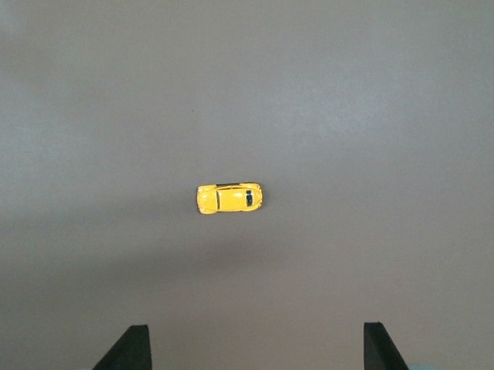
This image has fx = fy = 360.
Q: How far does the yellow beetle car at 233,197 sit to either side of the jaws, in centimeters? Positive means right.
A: -6.1
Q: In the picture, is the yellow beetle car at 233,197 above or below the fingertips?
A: above
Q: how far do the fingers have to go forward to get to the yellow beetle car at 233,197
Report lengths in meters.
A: 0.405
